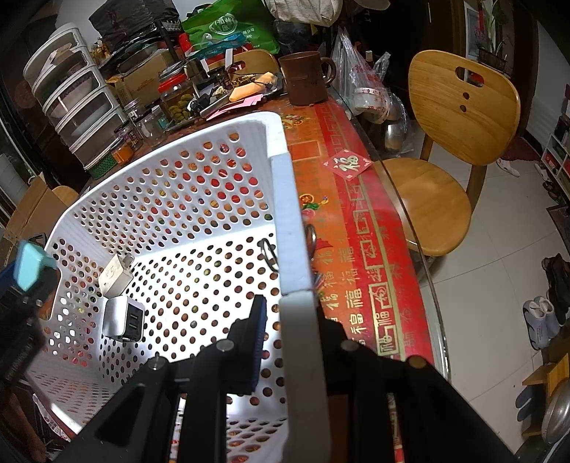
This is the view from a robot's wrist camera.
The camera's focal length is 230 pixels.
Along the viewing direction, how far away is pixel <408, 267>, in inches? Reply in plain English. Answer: From where the picture was taken, pixel <408, 267> is about 7.8in away.
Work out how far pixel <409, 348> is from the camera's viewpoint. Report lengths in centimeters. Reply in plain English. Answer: Looking through the camera, pixel <409, 348> is about 15.3cm away.
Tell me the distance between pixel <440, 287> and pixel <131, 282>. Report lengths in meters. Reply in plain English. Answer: Pixel <131, 282> lies at a distance from pixel <440, 287> of about 1.073m.
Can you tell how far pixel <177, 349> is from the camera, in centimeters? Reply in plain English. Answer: Pixel <177, 349> lies at roughly 18.5cm from the camera.
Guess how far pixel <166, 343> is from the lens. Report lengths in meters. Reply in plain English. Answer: In camera coordinates, pixel <166, 343> has a depth of 0.190m.
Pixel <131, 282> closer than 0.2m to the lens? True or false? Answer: False.
